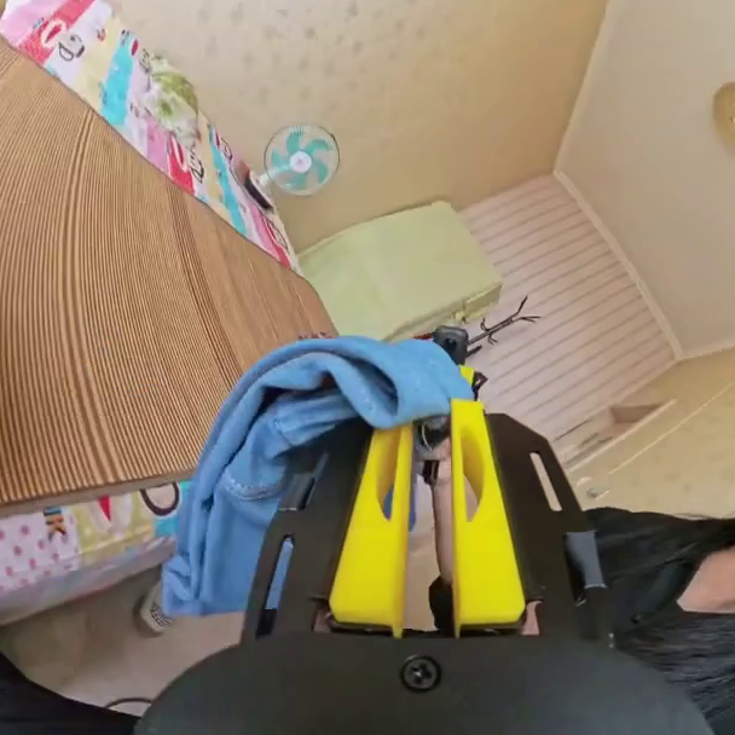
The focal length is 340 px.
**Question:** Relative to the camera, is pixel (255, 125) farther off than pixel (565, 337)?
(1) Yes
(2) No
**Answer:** (2) No

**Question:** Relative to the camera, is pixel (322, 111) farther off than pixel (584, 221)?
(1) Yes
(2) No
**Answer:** (2) No

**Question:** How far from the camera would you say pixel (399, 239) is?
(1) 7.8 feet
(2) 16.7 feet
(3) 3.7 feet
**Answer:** (1) 7.8 feet

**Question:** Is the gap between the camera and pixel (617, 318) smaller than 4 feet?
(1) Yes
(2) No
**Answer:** (2) No

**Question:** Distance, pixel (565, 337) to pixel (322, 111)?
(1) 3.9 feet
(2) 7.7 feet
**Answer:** (2) 7.7 feet

